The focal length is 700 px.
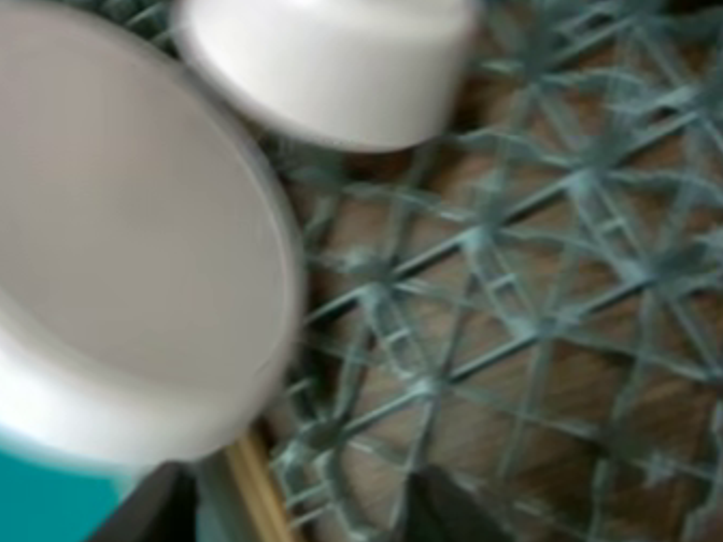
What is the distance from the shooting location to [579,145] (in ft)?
1.049

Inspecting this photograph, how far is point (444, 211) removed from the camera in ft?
1.063

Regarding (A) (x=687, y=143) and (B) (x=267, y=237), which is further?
(A) (x=687, y=143)

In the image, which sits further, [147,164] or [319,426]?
[319,426]

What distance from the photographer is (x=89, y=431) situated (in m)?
0.187

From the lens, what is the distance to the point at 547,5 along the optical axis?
0.323m

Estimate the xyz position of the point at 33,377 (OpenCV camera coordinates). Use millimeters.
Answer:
(-85, 28, 175)

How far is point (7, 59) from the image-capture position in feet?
0.714

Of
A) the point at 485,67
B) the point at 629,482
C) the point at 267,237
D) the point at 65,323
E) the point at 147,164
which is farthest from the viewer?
the point at 485,67

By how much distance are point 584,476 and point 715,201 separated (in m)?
0.129

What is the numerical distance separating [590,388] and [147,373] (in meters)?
0.198

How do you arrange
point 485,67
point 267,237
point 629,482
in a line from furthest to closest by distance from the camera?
point 485,67, point 629,482, point 267,237

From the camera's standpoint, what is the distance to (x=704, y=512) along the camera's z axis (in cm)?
29.7

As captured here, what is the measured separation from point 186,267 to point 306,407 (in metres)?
0.113

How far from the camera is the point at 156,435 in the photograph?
0.659 ft

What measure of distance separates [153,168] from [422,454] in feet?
0.567

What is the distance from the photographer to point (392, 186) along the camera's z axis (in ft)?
1.095

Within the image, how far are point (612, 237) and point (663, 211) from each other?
24mm

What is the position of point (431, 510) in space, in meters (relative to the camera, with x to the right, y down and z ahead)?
(0.008, 0.028, 0.084)

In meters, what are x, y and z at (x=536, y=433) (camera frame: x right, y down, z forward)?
(0.075, 0.070, 0.313)

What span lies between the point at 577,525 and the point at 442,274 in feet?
0.393

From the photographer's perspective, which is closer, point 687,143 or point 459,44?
point 459,44

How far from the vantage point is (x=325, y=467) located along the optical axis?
0.315 meters
